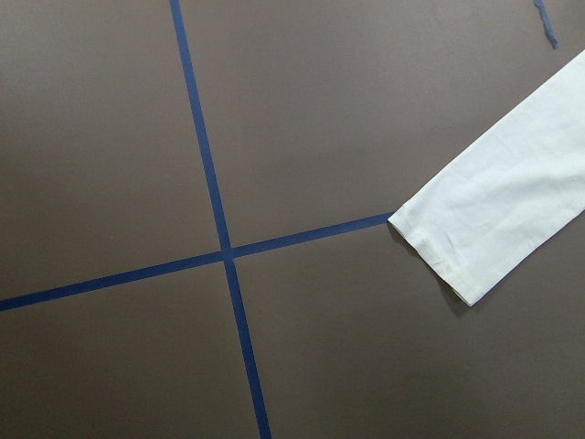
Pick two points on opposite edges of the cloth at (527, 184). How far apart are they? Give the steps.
True size ≈ 12.8 cm
Endpoints: (484, 133), (563, 226)
Size in the image = √((563 − 484)² + (226 − 133)²) = 122 px
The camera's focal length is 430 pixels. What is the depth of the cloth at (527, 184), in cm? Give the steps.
Distance from the camera = focal length × true size / size in the image = 430 × 12.8 / 122 = 45.1 cm
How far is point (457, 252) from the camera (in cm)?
43.1
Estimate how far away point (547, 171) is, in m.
0.451
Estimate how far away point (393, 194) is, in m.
0.438
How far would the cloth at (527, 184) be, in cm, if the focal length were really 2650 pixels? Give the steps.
Distance from the camera = focal length × true size / size in the image = 2650 × 12.8 / 122 = 278.0 cm
